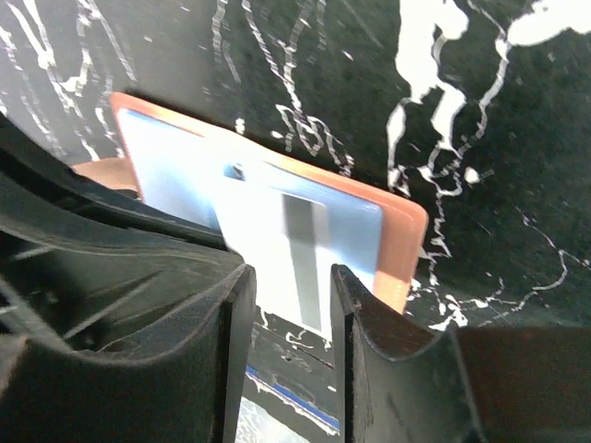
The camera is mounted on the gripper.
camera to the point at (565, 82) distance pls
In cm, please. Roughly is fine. 9 cm.
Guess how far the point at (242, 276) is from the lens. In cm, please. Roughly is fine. 13 cm.
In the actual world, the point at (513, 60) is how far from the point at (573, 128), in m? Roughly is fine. 0.02 m.
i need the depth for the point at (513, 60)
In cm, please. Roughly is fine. 9 cm.
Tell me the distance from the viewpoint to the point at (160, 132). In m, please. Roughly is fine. 0.19 m.
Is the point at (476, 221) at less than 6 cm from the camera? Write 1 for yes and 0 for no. 0
